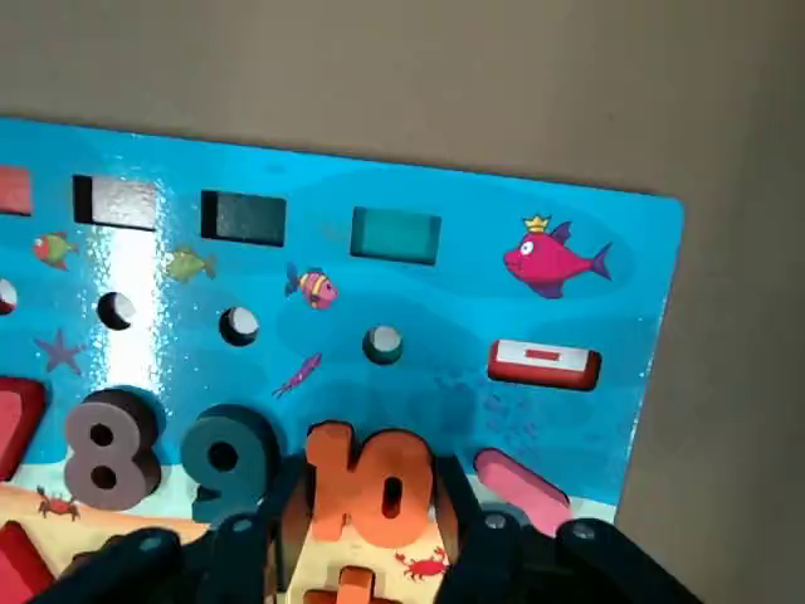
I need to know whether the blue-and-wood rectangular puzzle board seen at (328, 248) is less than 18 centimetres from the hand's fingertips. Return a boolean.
True

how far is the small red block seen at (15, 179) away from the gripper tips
Roughly 14.1 centimetres

